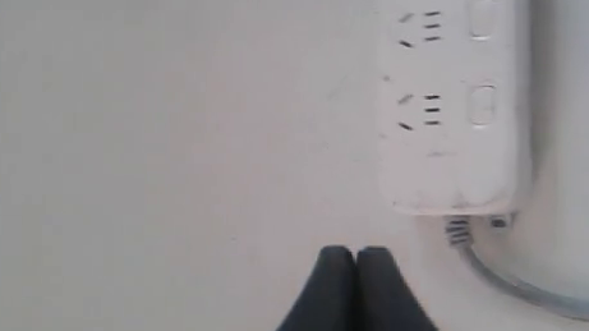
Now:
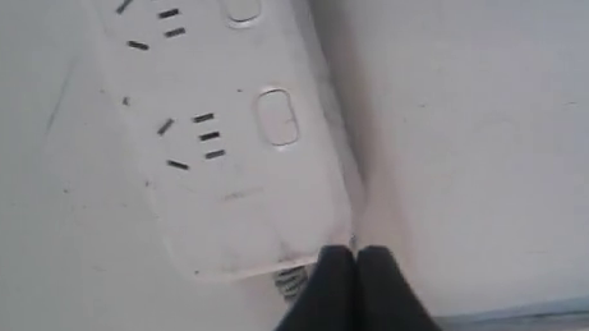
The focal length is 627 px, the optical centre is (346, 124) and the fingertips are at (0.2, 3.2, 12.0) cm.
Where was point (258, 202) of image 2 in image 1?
[450, 161]
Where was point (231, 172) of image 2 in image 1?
[439, 137]
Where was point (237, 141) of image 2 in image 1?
[449, 116]
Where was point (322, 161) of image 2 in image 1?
[505, 141]
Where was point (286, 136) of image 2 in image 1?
[484, 118]
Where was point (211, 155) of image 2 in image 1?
[429, 123]
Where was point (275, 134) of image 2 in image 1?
[477, 116]
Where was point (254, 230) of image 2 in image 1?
[442, 181]
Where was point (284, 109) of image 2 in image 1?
[488, 99]
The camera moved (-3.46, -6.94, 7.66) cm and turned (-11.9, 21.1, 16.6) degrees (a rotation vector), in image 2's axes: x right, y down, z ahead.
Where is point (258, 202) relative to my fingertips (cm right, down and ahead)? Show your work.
Match in image 1: (450, 161)
Lens distortion: small
Corrected for the turn = (450, 161) rotated by (11.9, -21.1, -16.6) degrees = (206, 32)
Parallax in y = 32 − 202 = -170 px
Pixels from centre = 32 − 124 = -92 px
Depth = (focal length × move down − pixels from centre × move ahead) / parallax = (627 × (-6.94) − (-92) × 7.66) / (-170) = (-4351.38 − (-704.72)) / (-170) = -3646.66 / (-170) = 21.5 cm
Right of the camera = (x − centre x) × depth / focal length = (258 − 346) × 21.5 / 627 = -3.0 cm
Down from the camera = (y − centre y) × depth / focal length = (202 − 124) × 21.5 / 627 = 2.7 cm
Offset = (right, down, depth) − fingertips = (-3.0, 2.7, 21.5) − (0.2, 3.2, 12.0) = (-3.2, -0.5, 9.5) cm
Between the fingers? no
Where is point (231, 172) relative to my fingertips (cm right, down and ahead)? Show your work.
Match in image 1: (439, 137)
Lens distortion: small
Corrected for the turn = (439, 137) rotated by (11.9, -21.1, -16.6) degrees = (187, 11)
Parallax in y = 11 − 172 = -161 px
Pixels from centre = 11 − 124 = -113 px
Depth = (focal length × move down − pixels from centre × move ahead) / parallax = (627 × (-6.94) − (-113) × 7.66) / (-161) = (-4351.38 − (-865.58)) / (-161) = -3485.8 / (-161) = 21.7 cm
Right of the camera = (x − centre x) × depth / focal length = (231 − 346) × 21.7 / 627 = -4.0 cm
Down from the camera = (y − centre y) × depth / focal length = (172 − 124) × 21.7 / 627 = 1.7 cm
Offset = (right, down, depth) − fingertips = (-4.0, 1.7, 21.7) − (0.2, 3.2, 12.0) = (-4.2, -1.5, 9.7) cm
Between the fingers? no
